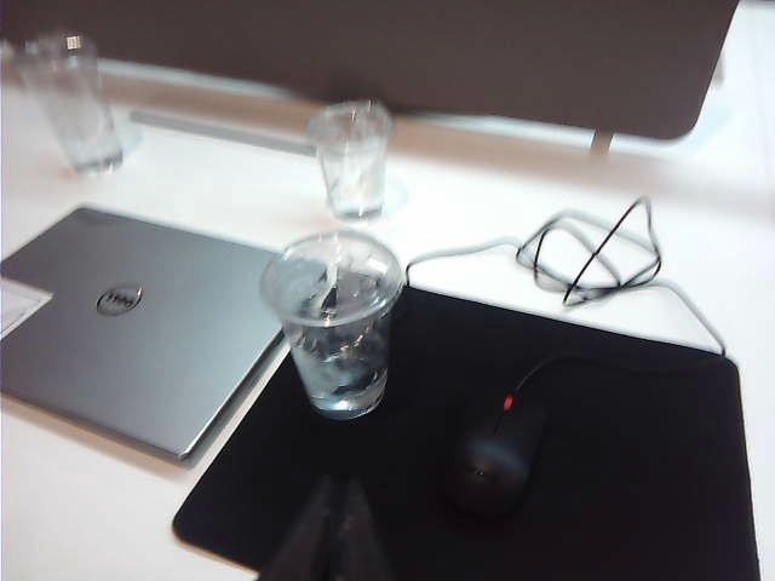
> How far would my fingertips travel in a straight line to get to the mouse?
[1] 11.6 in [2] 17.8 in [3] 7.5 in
1
